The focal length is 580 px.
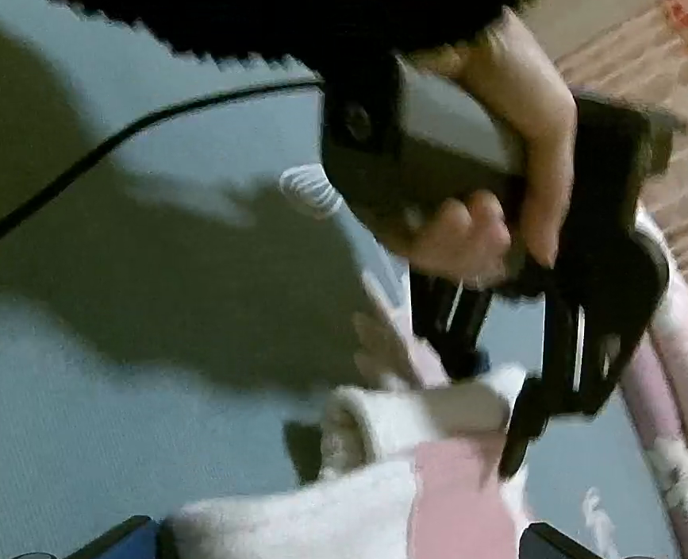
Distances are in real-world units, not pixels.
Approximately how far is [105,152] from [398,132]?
0.13 m

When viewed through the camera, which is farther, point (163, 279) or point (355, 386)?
point (355, 386)

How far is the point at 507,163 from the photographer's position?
188 millimetres

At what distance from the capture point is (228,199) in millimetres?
261

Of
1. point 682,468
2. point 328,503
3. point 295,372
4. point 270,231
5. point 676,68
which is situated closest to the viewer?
point 328,503

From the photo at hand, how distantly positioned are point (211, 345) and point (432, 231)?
8.8cm

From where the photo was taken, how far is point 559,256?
23.6 centimetres

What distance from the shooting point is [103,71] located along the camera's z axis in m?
0.24

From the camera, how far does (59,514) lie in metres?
0.13

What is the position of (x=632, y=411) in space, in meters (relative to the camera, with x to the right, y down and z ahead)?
(0.557, 0.235, 1.018)

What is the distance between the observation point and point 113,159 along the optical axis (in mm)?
216

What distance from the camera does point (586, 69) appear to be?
275.9 cm

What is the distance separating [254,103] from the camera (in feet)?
1.07

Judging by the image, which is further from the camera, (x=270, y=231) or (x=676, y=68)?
(x=676, y=68)

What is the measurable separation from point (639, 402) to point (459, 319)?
912mm

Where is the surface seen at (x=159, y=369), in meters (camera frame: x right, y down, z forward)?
(-0.060, 0.028, 0.183)

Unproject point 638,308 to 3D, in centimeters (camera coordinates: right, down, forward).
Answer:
(12.0, 0.8, 22.2)

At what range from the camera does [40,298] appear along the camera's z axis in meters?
0.16

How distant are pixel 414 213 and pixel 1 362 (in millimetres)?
124

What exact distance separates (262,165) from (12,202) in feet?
0.49

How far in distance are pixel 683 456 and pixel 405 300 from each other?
3.038ft

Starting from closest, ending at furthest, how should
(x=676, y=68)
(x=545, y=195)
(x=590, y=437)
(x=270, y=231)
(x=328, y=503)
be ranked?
(x=328, y=503) < (x=545, y=195) < (x=270, y=231) < (x=590, y=437) < (x=676, y=68)

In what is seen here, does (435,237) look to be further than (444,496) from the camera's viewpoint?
No
